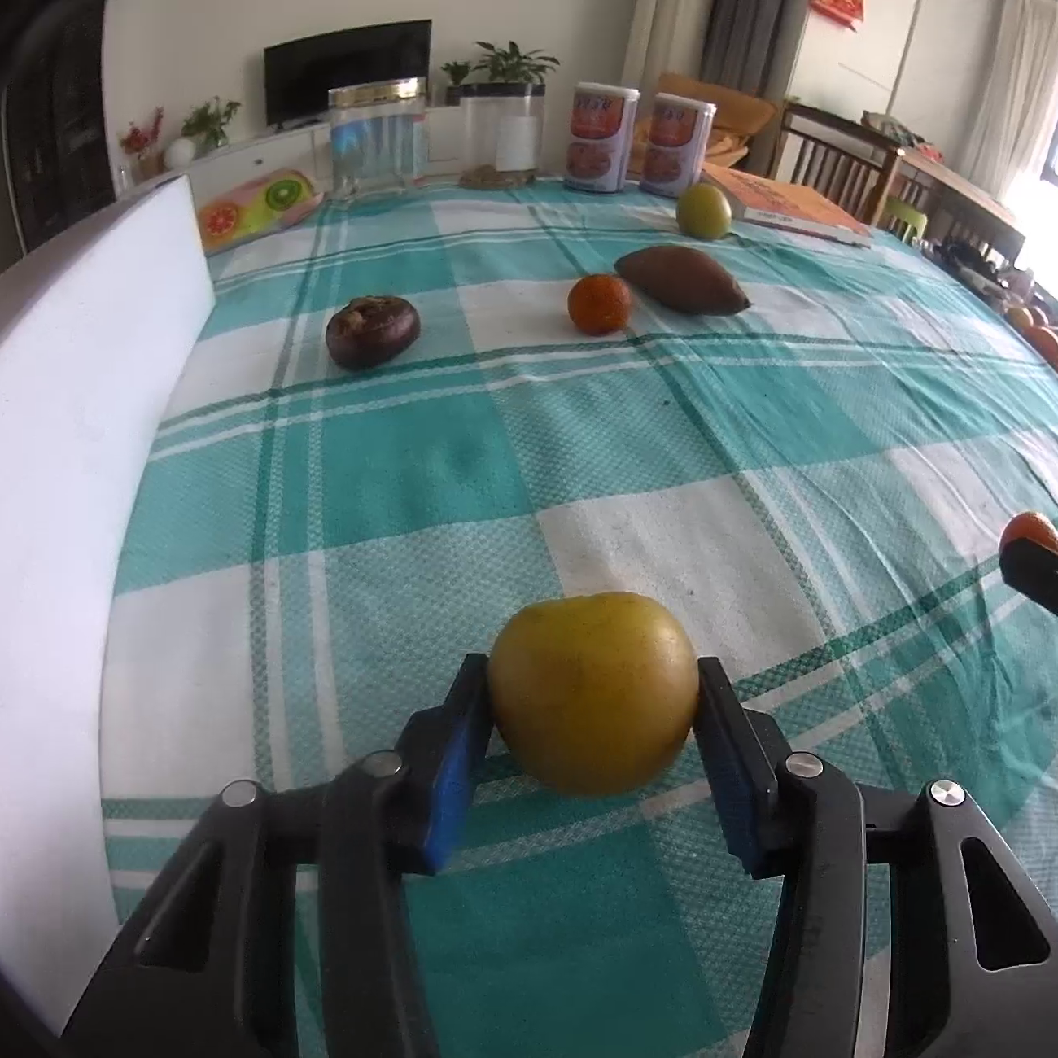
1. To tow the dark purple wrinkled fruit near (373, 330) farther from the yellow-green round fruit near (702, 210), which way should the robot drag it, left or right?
left
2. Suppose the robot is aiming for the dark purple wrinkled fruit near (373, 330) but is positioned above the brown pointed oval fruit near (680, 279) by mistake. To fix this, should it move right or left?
left
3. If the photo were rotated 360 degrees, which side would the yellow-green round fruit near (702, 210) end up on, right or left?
right
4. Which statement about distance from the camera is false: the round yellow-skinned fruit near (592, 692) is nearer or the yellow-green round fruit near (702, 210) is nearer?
the yellow-green round fruit is nearer
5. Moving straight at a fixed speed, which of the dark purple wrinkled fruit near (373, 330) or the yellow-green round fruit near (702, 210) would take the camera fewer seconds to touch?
the dark purple wrinkled fruit
